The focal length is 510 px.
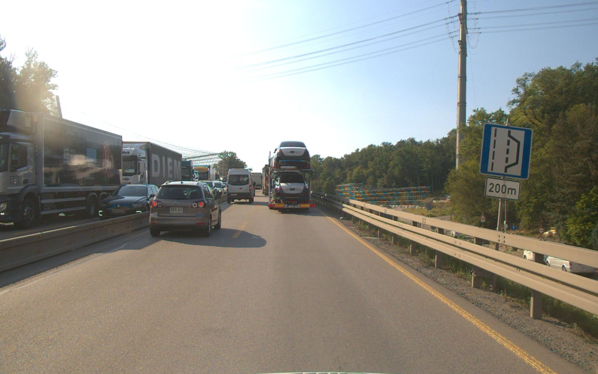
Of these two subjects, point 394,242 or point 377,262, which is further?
point 394,242

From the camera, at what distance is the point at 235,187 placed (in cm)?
3915

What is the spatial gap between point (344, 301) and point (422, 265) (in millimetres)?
4015

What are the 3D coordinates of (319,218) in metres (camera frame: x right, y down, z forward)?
(0.94, 1.38, 23.39)

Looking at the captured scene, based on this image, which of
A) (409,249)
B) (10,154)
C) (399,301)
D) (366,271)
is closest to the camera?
(399,301)

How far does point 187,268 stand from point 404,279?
3.92 metres

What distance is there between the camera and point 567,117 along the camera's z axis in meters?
75.8

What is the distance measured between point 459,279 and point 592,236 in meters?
34.3

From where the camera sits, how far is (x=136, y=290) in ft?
24.3

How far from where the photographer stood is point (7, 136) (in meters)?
16.2

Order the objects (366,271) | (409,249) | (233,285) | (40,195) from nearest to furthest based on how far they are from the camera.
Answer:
(233,285) < (366,271) < (409,249) < (40,195)

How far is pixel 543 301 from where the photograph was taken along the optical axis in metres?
6.47

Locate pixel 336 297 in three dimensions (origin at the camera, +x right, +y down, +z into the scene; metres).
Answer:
(0.52, 1.45, 7.01)

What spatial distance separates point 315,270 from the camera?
932cm

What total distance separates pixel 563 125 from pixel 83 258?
76.3 metres

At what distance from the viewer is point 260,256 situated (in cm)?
1096

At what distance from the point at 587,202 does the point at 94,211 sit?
121 feet

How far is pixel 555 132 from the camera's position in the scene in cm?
7227

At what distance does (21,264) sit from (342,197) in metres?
18.6

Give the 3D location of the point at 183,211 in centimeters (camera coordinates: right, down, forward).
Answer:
(-310, 64, 1369)

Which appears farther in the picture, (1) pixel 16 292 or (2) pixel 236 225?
(2) pixel 236 225

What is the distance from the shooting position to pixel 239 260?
1034 cm

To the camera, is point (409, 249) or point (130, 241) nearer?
point (409, 249)
